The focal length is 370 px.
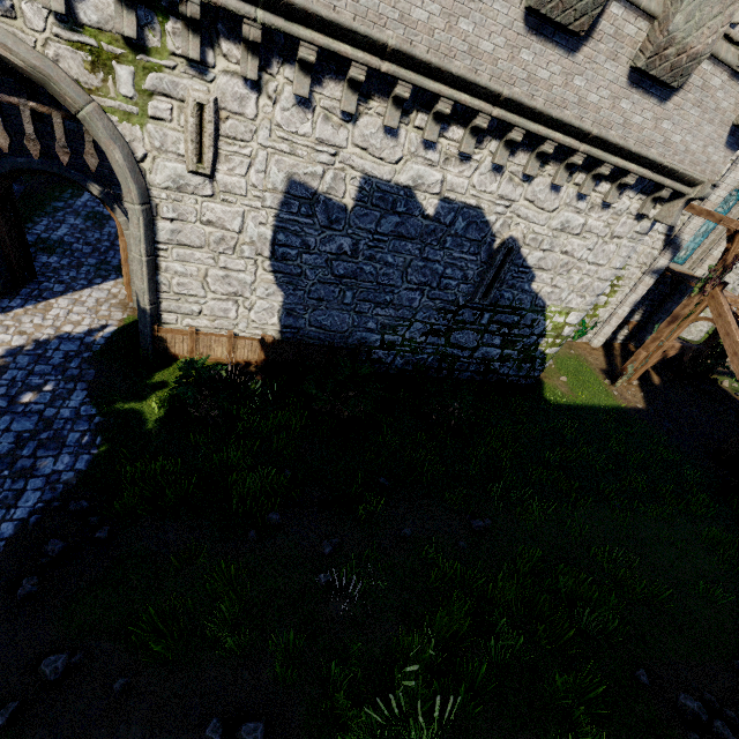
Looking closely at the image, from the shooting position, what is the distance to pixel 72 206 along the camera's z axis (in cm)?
1498

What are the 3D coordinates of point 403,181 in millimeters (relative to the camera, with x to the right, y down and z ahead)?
(847, -4666, 9188)

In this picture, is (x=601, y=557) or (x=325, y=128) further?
(x=601, y=557)

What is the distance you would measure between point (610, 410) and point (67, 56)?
20.0 meters

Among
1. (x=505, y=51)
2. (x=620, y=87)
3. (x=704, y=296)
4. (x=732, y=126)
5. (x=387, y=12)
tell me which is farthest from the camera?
(x=704, y=296)

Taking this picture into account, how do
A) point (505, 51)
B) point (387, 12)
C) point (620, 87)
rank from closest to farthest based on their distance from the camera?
point (387, 12)
point (505, 51)
point (620, 87)

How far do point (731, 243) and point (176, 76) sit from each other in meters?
18.8

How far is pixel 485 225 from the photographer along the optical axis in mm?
10492

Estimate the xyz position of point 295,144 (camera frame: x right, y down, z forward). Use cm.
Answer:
(-164, -495, 815)

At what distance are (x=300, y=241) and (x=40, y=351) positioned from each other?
24.1 ft

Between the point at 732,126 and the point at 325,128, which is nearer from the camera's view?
the point at 325,128

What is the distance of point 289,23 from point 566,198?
8.14 metres

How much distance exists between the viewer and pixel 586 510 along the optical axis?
10719 millimetres

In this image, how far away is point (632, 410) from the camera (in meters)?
16.8

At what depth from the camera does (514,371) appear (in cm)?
1509

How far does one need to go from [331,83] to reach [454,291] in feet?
21.0

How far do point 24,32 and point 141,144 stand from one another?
6.71 ft

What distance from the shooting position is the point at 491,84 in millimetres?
7762

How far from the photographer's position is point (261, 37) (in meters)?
6.88

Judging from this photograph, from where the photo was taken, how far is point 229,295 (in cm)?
1006

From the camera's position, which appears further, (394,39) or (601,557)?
(601,557)

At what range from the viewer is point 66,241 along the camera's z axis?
44.3ft

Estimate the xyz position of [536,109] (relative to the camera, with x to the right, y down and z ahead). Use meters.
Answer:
(3.74, -5.83, 8.27)
